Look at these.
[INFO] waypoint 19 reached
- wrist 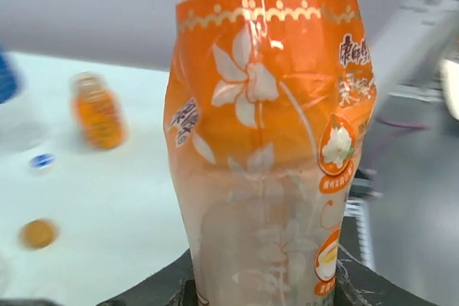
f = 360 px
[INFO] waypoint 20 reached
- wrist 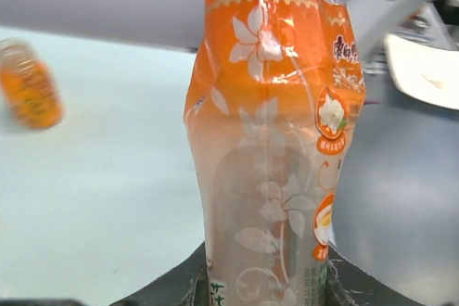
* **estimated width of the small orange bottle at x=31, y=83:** 0.064 meters
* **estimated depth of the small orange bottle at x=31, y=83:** 0.459 meters
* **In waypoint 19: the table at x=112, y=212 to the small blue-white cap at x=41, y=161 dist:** 0.138 meters
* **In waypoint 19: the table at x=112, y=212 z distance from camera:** 0.522 meters
